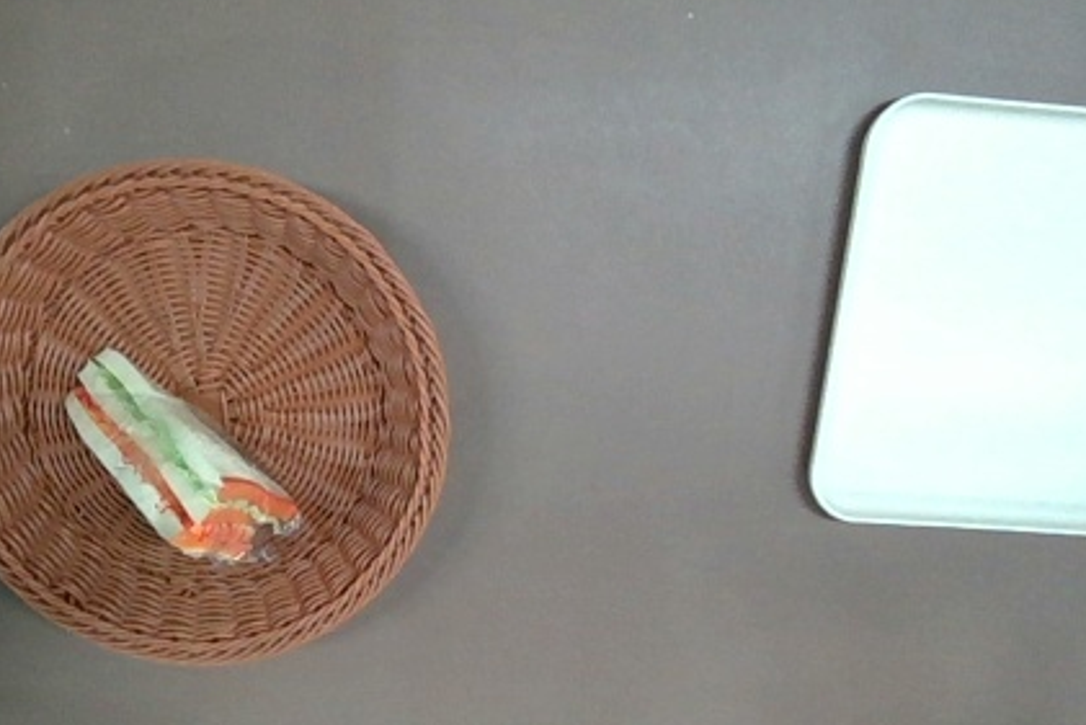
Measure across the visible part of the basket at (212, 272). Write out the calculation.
Actual size ≈ 28.9 cm
Opposite edges: (190, 161), (190, 661)
Size in pixels = 661 − 161 = 500 px
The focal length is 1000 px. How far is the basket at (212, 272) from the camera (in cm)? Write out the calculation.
Depth = focal length × actual size ÷ size in pixels = 1000 × 28.9 ÷ 500 = 57.8 cm
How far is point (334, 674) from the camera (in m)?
0.669
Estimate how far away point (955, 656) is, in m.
0.684
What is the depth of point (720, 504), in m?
0.653
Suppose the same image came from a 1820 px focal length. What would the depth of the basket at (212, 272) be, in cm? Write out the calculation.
Depth = focal length × actual size ÷ size in pixels = 1820 × 28.9 ÷ 500 = 105.2 cm
